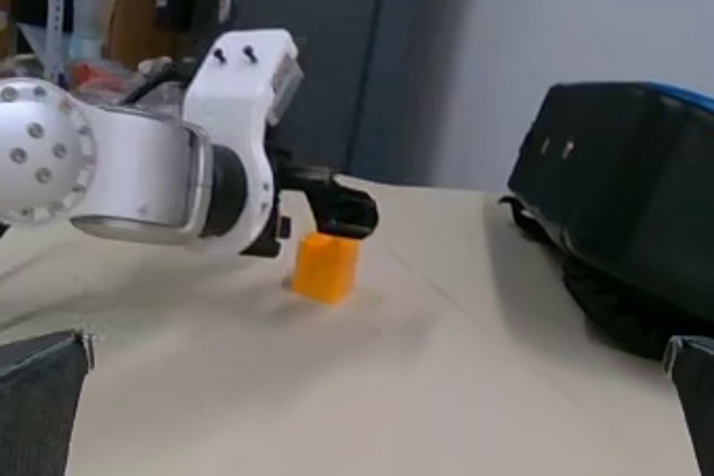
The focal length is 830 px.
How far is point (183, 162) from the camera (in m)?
0.386
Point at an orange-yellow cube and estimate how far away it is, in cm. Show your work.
Pixel: (328, 261)
Edges: (296, 263), (356, 274)
Apparent span = √((356 − 296)² + (274 − 263)²) = 61 px
Real span ≈ 4.2 cm
Depth = focal length × real span ÷ apparent span = 830 × 4.2 ÷ 61 = 57.1 cm
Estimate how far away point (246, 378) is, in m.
0.422
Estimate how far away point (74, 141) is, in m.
0.338
